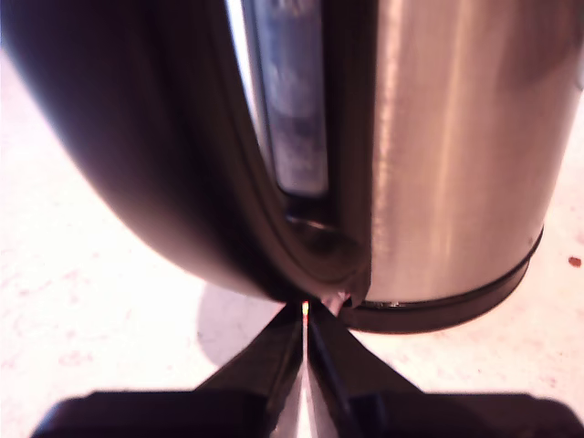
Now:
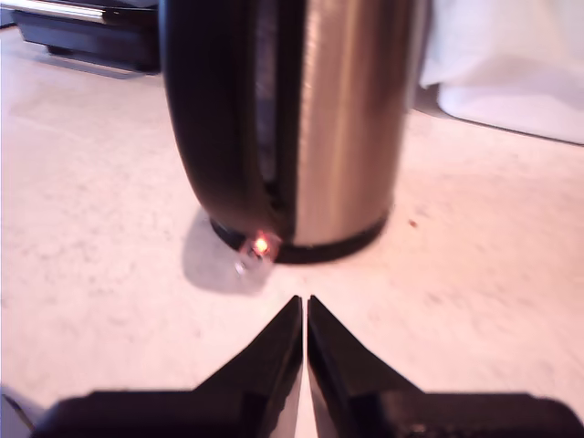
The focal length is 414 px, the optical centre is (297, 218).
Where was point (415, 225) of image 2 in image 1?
[579, 265]
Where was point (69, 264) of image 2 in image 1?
[54, 309]
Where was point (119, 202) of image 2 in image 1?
hidden
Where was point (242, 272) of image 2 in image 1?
hidden
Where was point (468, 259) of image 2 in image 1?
out of view
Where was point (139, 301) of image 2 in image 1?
[124, 380]
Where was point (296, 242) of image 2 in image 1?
[369, 295]
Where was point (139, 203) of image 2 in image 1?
hidden
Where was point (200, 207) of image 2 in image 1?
hidden
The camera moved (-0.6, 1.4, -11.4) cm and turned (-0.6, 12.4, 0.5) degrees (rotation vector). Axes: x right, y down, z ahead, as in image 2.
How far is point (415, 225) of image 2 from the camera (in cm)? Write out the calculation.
In image 1: (579, 265)
Lens distortion: small
Without the rotation = (579, 265) rotated by (0.6, -12.4, -0.5) degrees = (463, 254)
Shift in x = 463 − 415 = 48 px
Pixels from centre = 463 − 297 = 166 px
Depth = (focal length × move right − pixels from centre × move ahead) ÷ shift = (414 × (-0.6) − 166 × (-11.4)) ÷ 48 = (-248.4 − (-1892.4)) ÷ 48 = 1644 ÷ 48 = 34.2 cm
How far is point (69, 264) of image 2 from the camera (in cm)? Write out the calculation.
In image 1: (54, 309)
Lens distortion: small
Without the rotation = (54, 309) rotated by (0.6, -12.4, -0.5) degrees = (-85, 323)
Shift in x = -85 − 69 = -154 px
Pixels from centre = -85 − 297 = -382 px
Depth = (focal length × move right − pixels from centre × move ahead) ÷ shift = (414 × (-0.6) − (-382) × (-11.4)) ÷ (-154) = (-248.4 − 4354.8) ÷ (-154) = -4603.2 ÷ (-154) = 29.9 cm
